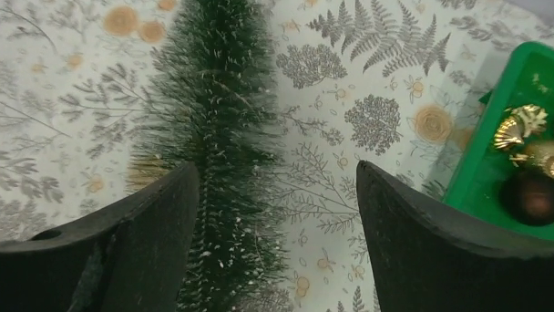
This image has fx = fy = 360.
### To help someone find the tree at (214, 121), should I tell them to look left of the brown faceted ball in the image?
yes

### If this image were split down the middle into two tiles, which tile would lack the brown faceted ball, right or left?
left

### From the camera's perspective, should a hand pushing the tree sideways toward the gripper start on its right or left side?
left

